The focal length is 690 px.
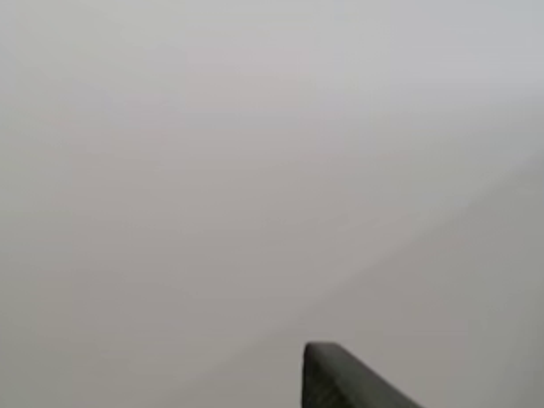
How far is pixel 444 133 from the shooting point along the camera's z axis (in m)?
0.479

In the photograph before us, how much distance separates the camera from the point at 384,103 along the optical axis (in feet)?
1.502

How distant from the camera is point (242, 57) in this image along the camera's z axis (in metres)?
0.415

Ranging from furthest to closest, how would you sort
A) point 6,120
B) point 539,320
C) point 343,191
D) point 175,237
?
point 539,320 → point 343,191 → point 175,237 → point 6,120

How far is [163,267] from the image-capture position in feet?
1.346

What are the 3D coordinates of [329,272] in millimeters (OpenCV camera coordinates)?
(36, 45, 455)

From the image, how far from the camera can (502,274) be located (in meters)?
0.508

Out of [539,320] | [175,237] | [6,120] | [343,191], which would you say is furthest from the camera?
[539,320]

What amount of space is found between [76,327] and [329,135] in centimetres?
19.7

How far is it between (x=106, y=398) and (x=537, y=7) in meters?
0.392

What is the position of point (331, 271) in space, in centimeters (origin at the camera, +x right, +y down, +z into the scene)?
(3.7, 4.3, 45.5)

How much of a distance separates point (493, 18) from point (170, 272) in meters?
0.281

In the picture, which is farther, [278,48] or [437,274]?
[437,274]

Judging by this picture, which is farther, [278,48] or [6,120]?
[278,48]

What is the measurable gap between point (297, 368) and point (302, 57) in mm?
200

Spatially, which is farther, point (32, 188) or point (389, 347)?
point (389, 347)

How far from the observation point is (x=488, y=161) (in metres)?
0.495

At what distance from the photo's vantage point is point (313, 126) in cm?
43.9

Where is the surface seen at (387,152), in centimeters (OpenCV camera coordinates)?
(7.5, -3.4, 46.3)

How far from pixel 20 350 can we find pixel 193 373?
10.7cm

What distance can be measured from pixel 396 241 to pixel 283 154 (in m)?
0.102

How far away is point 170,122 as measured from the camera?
1.318ft

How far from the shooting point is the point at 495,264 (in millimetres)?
505
